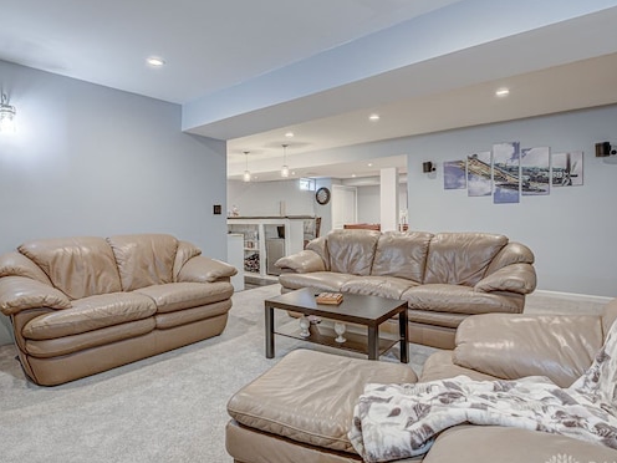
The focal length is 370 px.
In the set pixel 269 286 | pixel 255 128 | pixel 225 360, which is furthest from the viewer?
pixel 269 286

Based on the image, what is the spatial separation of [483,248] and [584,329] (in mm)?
2180

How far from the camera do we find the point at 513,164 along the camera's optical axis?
5303mm

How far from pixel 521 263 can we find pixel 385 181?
4.44 metres

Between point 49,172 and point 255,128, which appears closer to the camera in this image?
point 49,172

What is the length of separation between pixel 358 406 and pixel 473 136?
212 inches

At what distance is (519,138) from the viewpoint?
17.2ft

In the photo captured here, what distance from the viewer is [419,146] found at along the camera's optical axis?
6170 millimetres

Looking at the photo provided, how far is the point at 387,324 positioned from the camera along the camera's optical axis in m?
3.42

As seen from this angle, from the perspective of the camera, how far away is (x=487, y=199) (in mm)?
5528

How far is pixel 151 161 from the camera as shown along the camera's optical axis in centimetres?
421

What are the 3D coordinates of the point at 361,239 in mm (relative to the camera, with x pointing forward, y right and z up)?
(4366, 602, -90)

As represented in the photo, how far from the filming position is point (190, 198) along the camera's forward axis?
4.62 metres

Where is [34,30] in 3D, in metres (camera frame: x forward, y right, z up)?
(2.63, -2.02, 1.48)

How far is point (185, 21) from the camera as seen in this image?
2.62 meters

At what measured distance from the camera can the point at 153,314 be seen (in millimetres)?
2826

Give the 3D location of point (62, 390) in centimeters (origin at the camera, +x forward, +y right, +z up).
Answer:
(232, -156, -100)

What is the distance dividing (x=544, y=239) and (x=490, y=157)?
1322 millimetres

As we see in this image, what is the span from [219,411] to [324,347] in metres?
1.15

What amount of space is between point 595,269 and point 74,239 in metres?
5.88

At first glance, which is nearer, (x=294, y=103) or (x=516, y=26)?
(x=516, y=26)

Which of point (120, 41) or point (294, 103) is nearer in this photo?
point (120, 41)

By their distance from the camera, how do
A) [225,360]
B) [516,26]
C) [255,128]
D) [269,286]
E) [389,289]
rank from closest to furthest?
[516,26] < [225,360] < [389,289] < [255,128] < [269,286]
